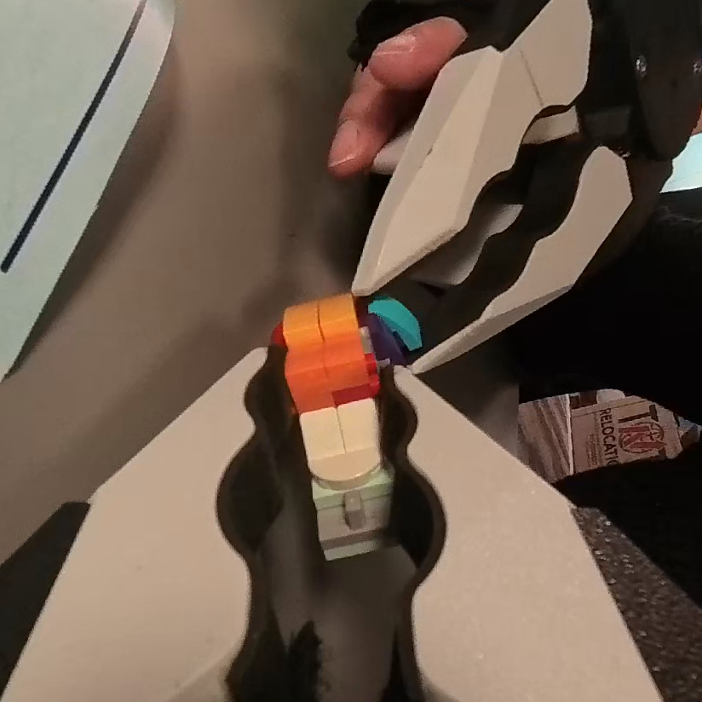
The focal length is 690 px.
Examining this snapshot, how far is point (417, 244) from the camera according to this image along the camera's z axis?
161mm

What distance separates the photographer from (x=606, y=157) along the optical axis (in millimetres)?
211

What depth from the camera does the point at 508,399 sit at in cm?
40.5

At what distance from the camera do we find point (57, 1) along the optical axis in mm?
128
